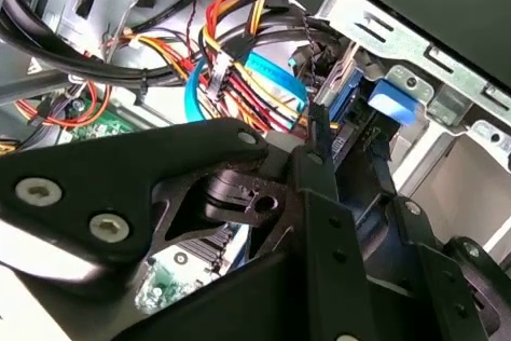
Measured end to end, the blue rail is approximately 17 millimeters.
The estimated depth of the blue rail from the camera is 146 millimeters.
